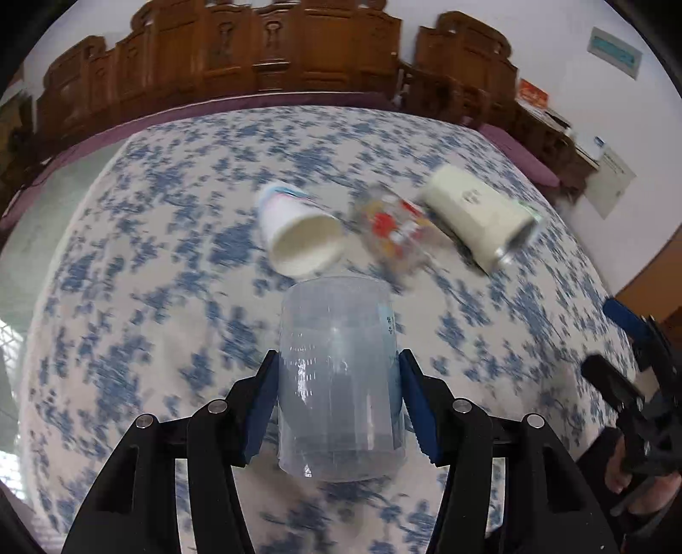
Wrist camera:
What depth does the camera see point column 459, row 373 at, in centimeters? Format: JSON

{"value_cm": 22}

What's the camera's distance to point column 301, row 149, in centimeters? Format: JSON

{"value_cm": 39}

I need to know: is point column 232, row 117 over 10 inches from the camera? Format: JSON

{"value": true}

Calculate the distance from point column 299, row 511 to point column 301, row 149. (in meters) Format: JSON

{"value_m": 0.47}

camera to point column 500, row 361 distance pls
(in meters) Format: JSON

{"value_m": 0.23}

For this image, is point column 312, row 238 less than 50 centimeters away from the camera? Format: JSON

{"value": true}

